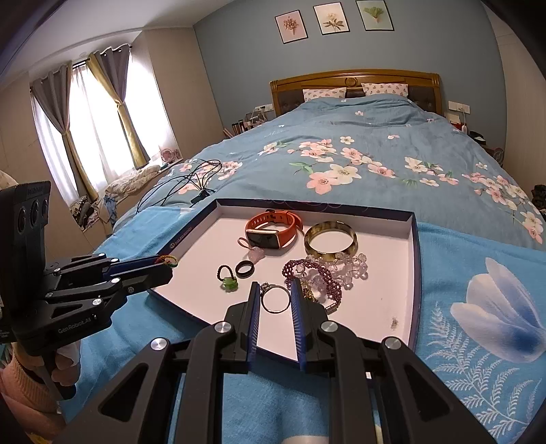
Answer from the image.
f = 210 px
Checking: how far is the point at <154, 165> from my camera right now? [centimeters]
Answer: 201
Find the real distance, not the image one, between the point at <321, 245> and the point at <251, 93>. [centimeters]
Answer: 263
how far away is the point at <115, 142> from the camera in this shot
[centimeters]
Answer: 175
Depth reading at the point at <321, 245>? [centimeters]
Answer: 24
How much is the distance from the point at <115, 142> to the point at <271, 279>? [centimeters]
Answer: 266
